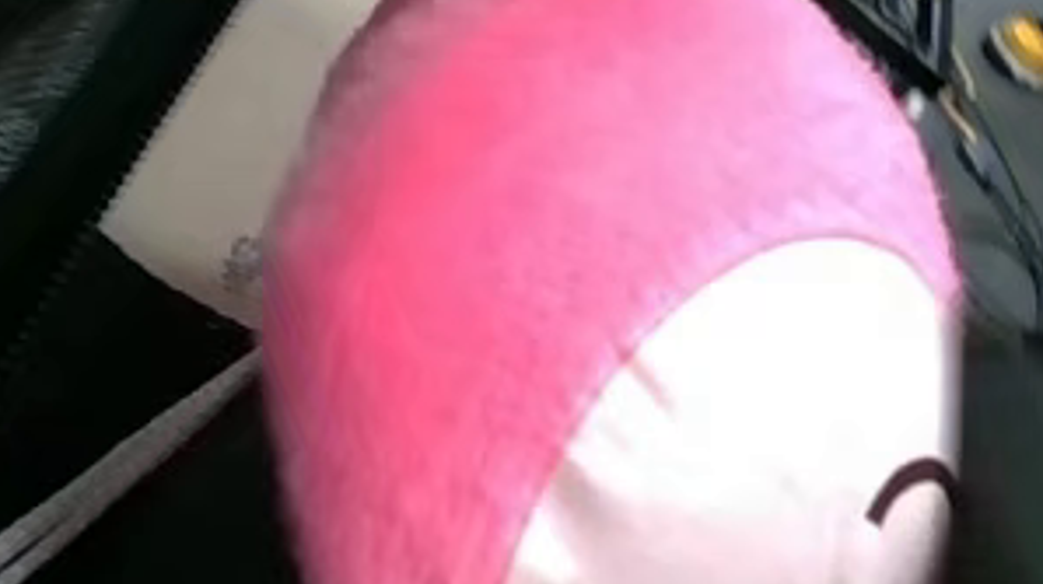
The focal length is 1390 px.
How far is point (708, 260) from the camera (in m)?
0.063
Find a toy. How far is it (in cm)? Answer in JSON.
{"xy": [589, 487], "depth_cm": 5.9}
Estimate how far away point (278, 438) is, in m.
0.066
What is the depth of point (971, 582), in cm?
6.5
